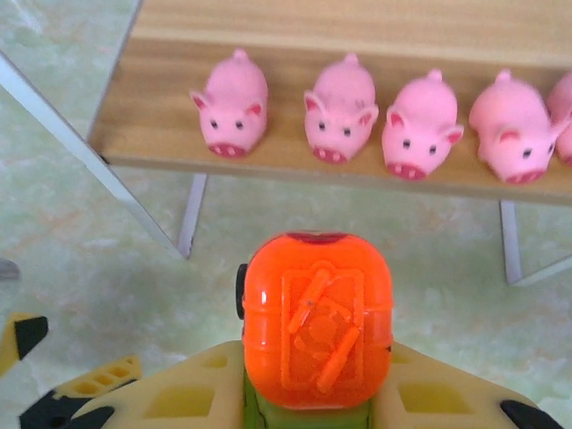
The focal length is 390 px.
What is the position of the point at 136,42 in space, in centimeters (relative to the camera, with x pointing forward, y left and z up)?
(22.4, 8.6, 9.8)

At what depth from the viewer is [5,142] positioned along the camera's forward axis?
0.396 metres

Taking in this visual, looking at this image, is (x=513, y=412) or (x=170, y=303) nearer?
(x=513, y=412)

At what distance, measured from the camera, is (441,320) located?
0.313 meters

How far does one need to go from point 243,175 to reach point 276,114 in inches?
1.41

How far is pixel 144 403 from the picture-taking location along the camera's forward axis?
0.066 m

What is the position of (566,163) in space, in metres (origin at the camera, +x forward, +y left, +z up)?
(0.179, -0.133, 0.024)

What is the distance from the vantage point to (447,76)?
8.13 inches

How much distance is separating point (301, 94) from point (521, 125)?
0.105m

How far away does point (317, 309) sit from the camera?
6.4cm

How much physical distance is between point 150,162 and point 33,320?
0.137 m

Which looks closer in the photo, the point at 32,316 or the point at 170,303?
the point at 32,316

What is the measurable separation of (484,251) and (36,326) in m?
0.341

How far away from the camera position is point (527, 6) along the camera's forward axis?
0.225 meters

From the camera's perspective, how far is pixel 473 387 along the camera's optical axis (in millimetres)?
66

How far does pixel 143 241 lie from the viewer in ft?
1.148

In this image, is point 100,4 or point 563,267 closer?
point 563,267

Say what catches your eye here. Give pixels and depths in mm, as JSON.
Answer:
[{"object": "toy car", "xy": [316, 327], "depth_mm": 64}]
